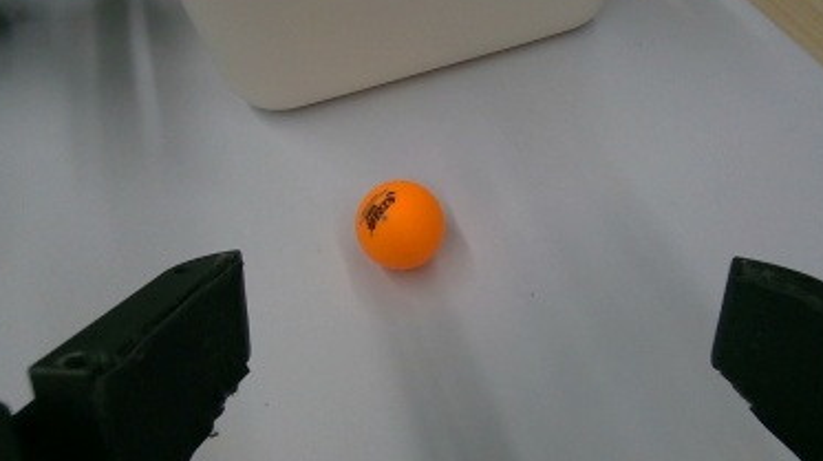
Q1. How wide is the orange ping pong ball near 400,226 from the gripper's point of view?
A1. 3.8 centimeters.

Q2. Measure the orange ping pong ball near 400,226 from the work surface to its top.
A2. 3.8 centimeters.

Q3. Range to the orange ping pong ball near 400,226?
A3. 20.4 centimeters.

